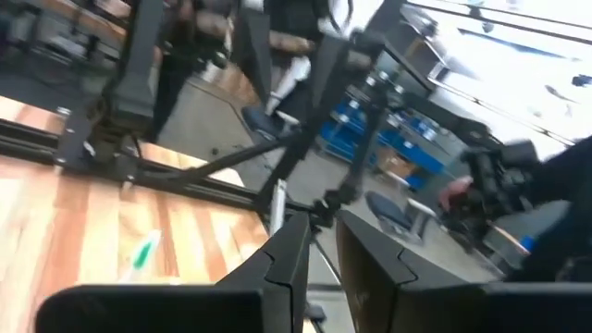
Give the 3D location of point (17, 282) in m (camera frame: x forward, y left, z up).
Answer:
(0.328, 0.309, -0.125)

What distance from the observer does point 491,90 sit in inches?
188.00

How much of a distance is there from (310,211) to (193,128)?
2.509 metres

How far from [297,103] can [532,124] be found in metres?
3.759

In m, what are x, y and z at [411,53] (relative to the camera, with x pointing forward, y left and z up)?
(5.526, -2.097, 2.153)

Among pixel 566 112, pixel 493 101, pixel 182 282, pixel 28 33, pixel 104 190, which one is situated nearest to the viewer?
pixel 182 282

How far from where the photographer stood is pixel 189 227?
56.6 cm

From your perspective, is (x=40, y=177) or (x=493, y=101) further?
(x=493, y=101)

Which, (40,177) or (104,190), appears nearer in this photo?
(40,177)

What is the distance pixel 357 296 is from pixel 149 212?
538 millimetres

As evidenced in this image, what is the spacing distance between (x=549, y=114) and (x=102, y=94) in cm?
543.4

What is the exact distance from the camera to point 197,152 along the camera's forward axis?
2.685 m

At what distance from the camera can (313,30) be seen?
0.285 metres

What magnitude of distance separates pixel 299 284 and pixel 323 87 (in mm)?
239

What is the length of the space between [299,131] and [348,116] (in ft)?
14.919

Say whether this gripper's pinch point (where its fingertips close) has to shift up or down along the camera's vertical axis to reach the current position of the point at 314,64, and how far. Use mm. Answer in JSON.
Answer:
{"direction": "up", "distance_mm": 119}

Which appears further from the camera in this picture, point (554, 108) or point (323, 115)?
point (554, 108)

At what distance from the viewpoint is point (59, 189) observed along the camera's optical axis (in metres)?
0.466

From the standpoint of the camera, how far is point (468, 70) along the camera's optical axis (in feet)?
16.293

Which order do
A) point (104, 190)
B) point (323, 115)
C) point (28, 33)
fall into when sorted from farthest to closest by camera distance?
1. point (28, 33)
2. point (323, 115)
3. point (104, 190)

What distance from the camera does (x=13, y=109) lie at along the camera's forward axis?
557mm

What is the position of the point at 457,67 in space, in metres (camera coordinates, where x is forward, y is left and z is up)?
(5.076, -2.719, 1.745)

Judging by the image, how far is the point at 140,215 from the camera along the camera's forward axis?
0.517m

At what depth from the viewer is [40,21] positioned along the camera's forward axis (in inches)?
90.20

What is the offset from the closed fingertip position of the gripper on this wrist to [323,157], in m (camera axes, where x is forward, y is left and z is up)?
(4.968, -0.417, 0.216)

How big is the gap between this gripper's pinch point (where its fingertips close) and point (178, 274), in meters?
0.427

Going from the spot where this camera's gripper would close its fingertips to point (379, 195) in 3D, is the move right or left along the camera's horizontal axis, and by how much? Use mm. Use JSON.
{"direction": "right", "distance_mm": 820}
